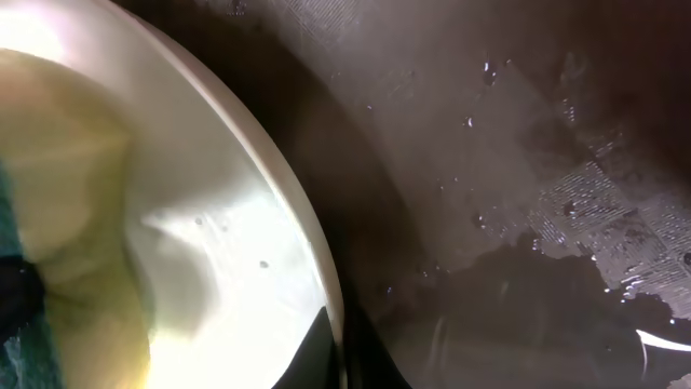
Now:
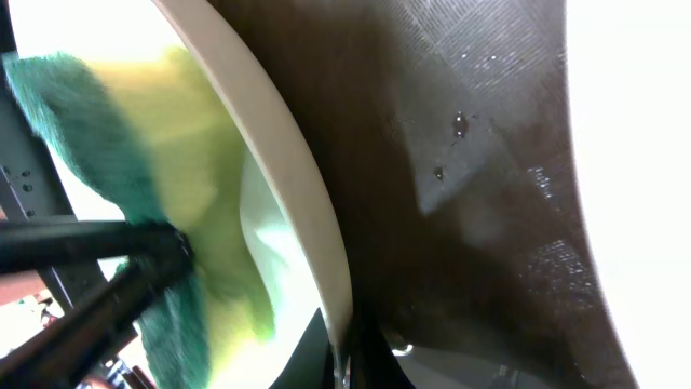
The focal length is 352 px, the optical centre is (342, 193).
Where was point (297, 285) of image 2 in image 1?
[303, 281]
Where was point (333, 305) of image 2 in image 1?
moved
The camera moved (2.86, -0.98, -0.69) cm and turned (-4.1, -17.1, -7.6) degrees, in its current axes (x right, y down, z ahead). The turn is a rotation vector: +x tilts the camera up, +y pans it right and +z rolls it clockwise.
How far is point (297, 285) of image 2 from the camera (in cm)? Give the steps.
In image 1: (303, 281)
Lens distortion: small
With the camera's turn undone = (303, 281) rotated by (4.1, 17.1, 7.6) degrees = (399, 256)
Disparity in x = 399 - 297 = 102 px
Pixels from centre = 399 - 342 = 57 px
Depth = (focal length * move right - pixels from centre * move ahead) / disparity = (352 * 2.86 - 57 * (-0.69)) / 102 = (1006.72 - (-39.33)) / 102 = 1046.05 / 102 = 10.3 cm
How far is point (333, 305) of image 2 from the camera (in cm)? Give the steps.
In image 1: it moved, so can't triangulate
Depth by eye ~ 7.6 cm
